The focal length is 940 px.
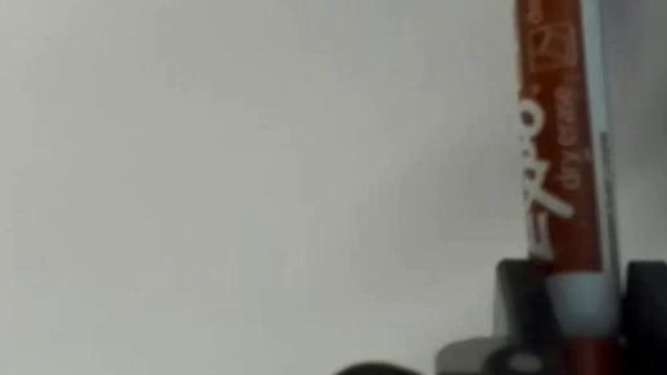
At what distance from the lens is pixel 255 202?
0.769ft

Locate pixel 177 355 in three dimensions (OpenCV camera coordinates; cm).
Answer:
(-4.1, 4.5, 25.3)

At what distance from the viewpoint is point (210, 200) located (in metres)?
0.23

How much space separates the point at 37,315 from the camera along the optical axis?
0.814 feet

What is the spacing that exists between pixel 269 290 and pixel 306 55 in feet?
0.21

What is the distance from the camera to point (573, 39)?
0.577 feet

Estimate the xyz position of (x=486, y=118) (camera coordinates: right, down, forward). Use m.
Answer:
(0.037, -0.017, 0.225)

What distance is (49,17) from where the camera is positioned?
21.6cm

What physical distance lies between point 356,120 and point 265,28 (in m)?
0.03

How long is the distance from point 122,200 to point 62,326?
41 mm

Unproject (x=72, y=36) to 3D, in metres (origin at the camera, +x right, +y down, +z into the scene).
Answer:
(-0.058, -0.034, 0.217)

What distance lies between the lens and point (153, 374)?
0.26m

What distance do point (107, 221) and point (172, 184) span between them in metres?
0.02

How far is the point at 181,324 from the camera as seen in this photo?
0.818 ft

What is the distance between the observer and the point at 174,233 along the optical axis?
0.781 ft

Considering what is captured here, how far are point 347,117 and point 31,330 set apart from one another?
0.330 ft

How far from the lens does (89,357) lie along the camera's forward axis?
0.25m
